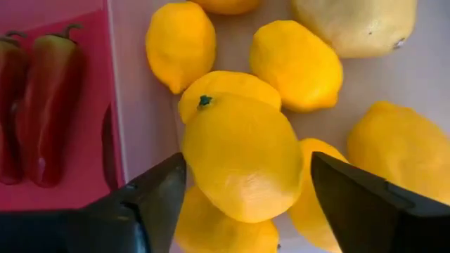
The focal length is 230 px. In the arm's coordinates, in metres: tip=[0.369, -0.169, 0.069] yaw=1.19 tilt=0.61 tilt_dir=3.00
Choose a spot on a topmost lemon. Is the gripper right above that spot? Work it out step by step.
Topmost lemon: pixel (242, 158)
Going straight down, the gripper lands at: (246, 164)
Gap right in the image ≈ 0.001 m
Gap up in the image ≈ 0.000 m
Image right, in the arm's axes = (cos(yaw), sin(yaw)) = (cos(1.19), sin(1.19)) = (0.372, 0.928)
Image up, in the arm's axes = (-sin(yaw), cos(yaw)) = (-0.928, 0.372)
Move = gap right × image right + gap up × image up = 0.001 × (0.372, 0.928) + 0.000 × (-0.928, 0.372) = (0.000, 0.001) m
New position = tip + move = (0.369, -0.169) + (0.000, 0.001) = (0.369, -0.168) m
Distance to move = √(0.000² + 0.001²) = 0.001 m
Lined up (within 0.02 m)? 0.001 < 0.02, so yes
